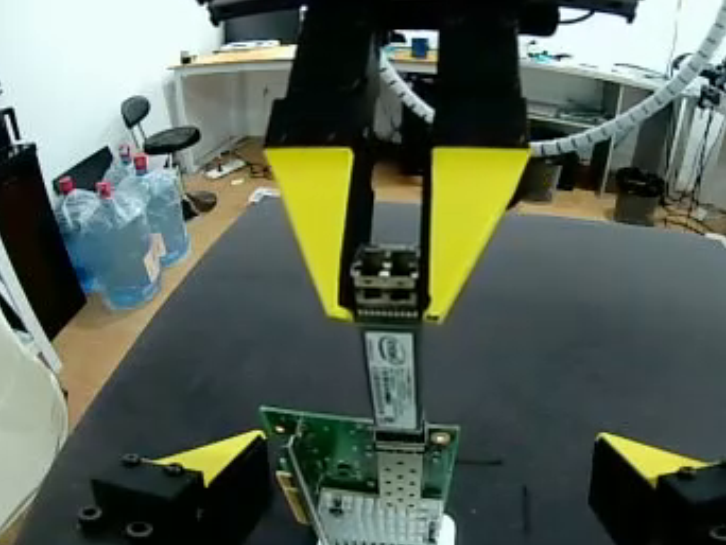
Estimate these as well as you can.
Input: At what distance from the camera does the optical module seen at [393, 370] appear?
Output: Approximately 11.9 centimetres.
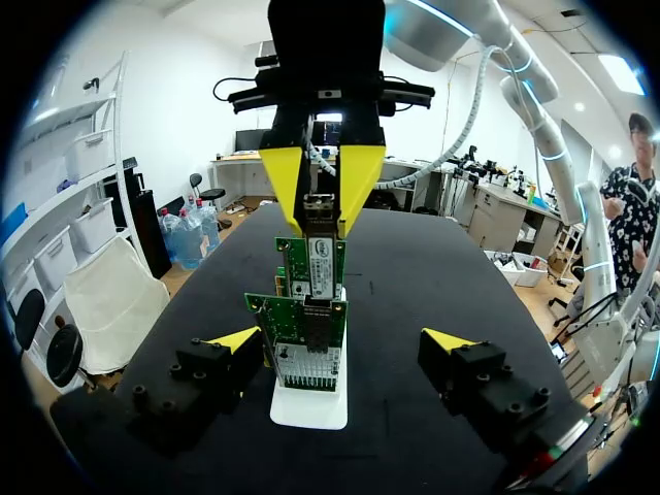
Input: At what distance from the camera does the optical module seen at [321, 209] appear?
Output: Approximately 9.1 centimetres.
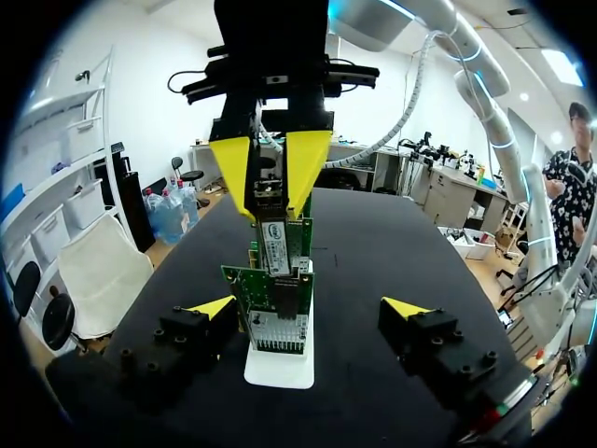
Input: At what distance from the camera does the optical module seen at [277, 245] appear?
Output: Approximately 9.9 centimetres.
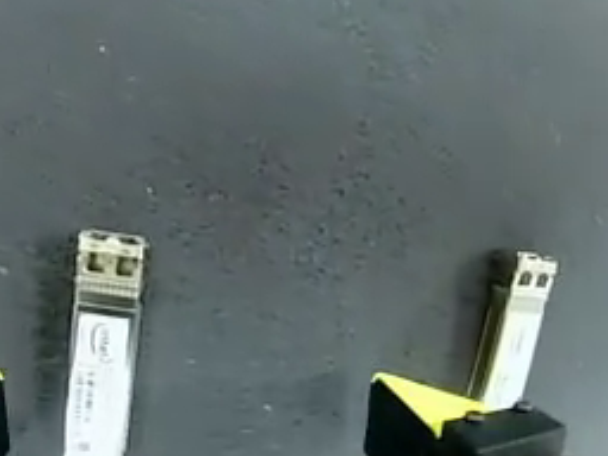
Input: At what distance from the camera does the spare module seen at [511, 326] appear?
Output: Approximately 11.7 centimetres.
